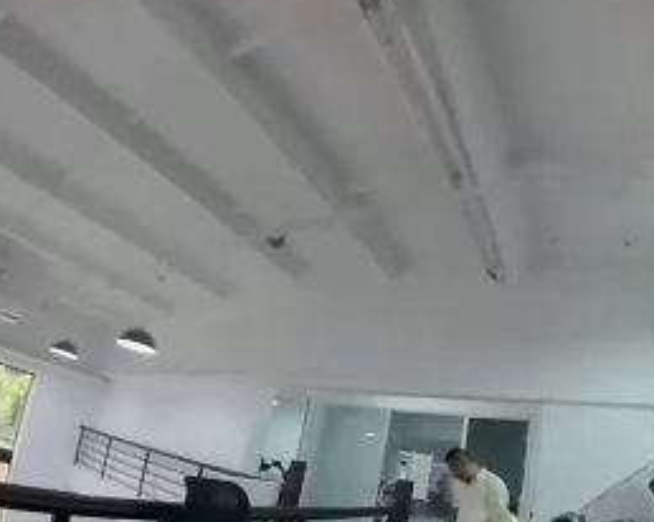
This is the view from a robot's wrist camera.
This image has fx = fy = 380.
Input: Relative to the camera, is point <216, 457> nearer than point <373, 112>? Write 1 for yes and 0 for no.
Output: 0
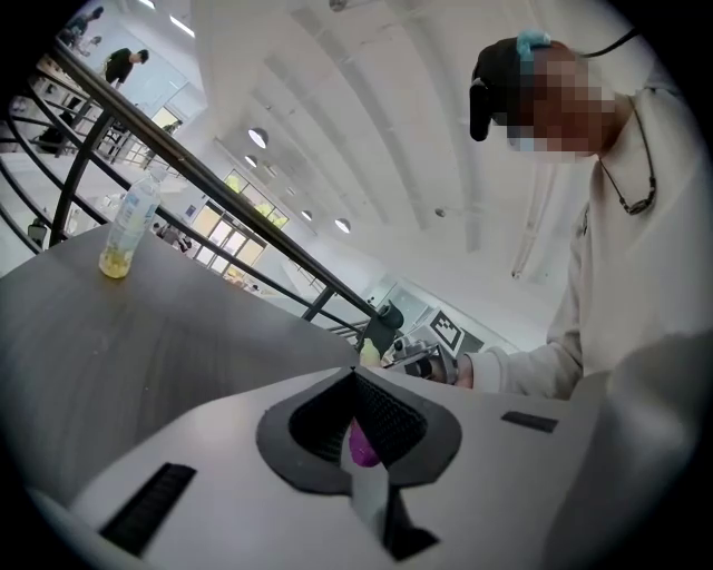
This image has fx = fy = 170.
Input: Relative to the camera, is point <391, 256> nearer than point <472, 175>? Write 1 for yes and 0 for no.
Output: 0
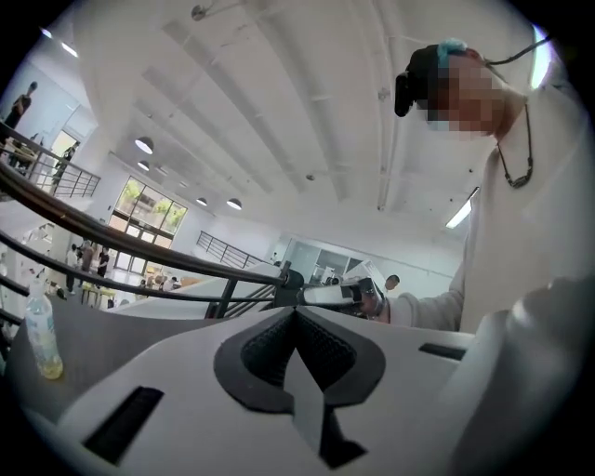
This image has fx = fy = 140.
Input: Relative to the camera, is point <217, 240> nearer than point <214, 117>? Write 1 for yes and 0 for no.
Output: 0
